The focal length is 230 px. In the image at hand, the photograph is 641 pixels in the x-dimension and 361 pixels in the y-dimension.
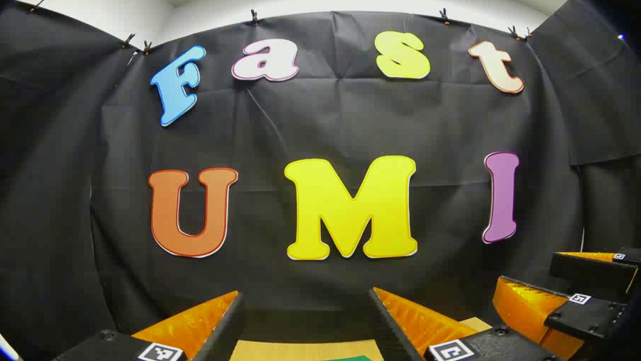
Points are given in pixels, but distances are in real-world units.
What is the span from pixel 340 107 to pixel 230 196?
14.36 inches

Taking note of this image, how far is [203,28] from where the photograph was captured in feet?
1.77

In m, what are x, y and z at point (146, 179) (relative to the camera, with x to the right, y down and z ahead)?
(-0.477, -0.007, 0.493)

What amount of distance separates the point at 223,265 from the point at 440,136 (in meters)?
0.68

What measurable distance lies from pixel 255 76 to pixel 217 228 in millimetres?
453

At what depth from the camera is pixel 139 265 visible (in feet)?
1.52

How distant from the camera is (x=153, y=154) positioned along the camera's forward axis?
50.3 cm

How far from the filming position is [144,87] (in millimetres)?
513

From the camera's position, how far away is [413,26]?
23.08 inches

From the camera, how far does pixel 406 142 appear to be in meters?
0.55

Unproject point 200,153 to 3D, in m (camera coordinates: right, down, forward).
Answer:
(-0.302, -0.080, 0.514)

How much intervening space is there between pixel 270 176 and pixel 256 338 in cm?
51.9

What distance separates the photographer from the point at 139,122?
505 mm

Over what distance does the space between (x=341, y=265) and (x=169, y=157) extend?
54.4 cm

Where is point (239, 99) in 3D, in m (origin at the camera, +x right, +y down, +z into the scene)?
(-0.208, -0.241, 0.530)

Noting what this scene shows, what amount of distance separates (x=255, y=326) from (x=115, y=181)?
63.3cm

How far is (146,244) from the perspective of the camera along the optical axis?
0.47 m

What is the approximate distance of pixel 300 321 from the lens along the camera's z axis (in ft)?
1.60
